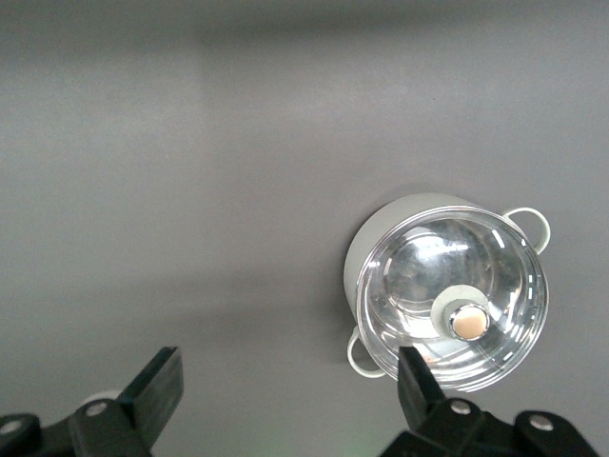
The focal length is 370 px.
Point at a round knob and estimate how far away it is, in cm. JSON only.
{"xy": [466, 323], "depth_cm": 40.2}
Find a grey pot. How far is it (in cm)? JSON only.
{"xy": [442, 300], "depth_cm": 42.6}
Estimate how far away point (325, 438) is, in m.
0.652
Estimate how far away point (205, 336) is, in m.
0.612
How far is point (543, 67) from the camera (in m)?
0.533
